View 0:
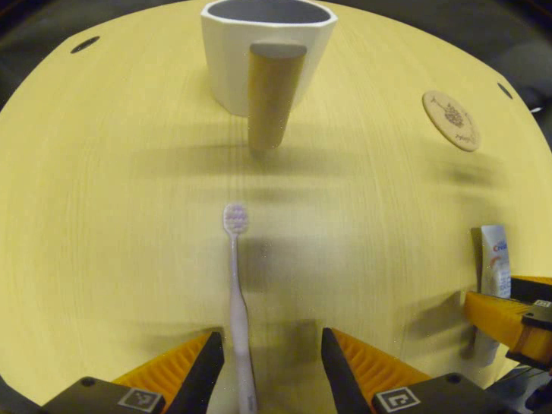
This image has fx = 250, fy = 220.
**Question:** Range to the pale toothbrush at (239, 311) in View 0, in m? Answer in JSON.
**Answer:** {"estimate_m": 0.136}

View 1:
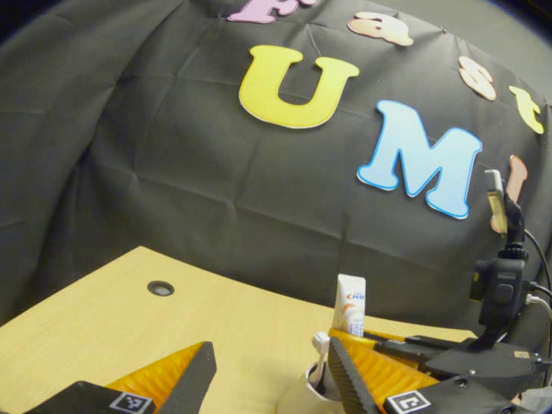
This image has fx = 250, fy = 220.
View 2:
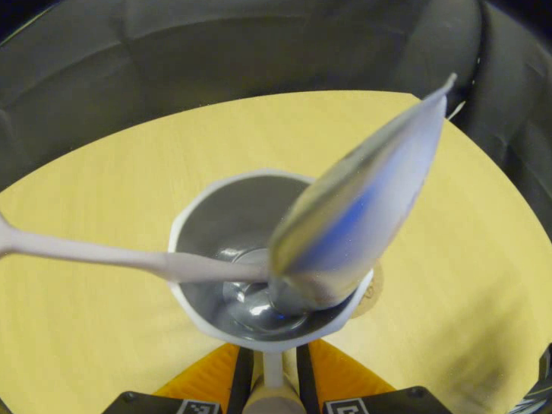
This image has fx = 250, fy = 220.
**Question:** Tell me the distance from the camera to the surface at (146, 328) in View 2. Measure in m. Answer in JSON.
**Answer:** {"estimate_m": 0.176}

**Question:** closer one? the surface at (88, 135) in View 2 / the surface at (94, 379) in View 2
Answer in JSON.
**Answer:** {"estimate": "surface at (94, 379) in View 2"}

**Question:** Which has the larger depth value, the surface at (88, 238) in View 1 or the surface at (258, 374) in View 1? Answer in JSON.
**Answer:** {"estimate": "surface at (88, 238) in View 1"}

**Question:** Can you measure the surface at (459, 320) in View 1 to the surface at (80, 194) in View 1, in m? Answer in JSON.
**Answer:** {"estimate_m": 1.481}

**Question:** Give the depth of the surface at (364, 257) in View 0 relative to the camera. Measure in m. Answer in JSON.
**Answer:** {"estimate_m": 0.156}

